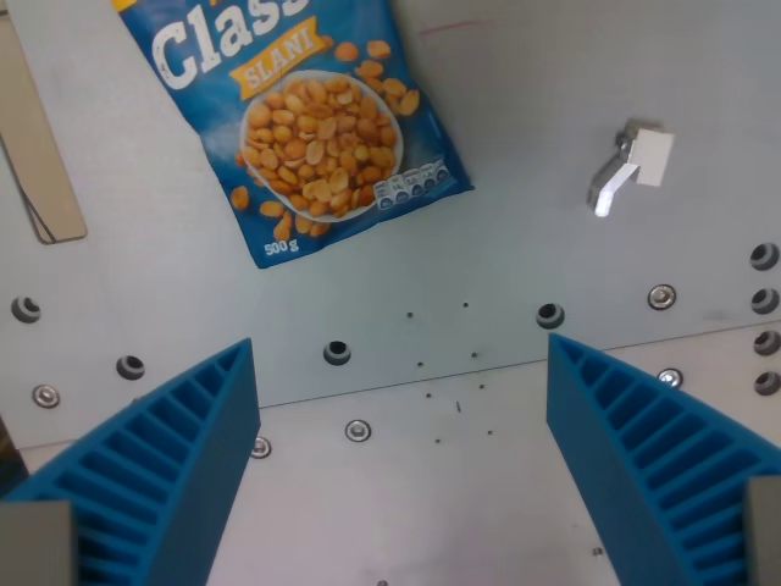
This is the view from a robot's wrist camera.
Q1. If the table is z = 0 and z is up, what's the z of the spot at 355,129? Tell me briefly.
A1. Measured up from the table, the spot at 355,129 is at 25 mm.

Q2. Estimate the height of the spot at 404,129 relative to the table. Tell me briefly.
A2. Relative to the table, the height of the spot at 404,129 is 27 mm.

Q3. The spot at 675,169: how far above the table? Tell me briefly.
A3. The spot at 675,169 is 0 mm above the table.

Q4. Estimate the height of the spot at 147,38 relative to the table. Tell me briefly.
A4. Measured up from the table, the spot at 147,38 is at 26 mm.

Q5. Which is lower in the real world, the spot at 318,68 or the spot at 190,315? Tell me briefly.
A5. The one that's lower is the spot at 190,315.

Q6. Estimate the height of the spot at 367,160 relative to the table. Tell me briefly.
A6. The spot at 367,160 is 22 mm above the table.

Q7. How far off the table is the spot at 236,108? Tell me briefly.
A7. Measured up from the table, the spot at 236,108 is at 29 mm.

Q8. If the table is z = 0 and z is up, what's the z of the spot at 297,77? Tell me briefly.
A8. Measured up from the table, the spot at 297,77 is at 35 mm.

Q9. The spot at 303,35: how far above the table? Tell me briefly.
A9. The spot at 303,35 is 36 mm above the table.

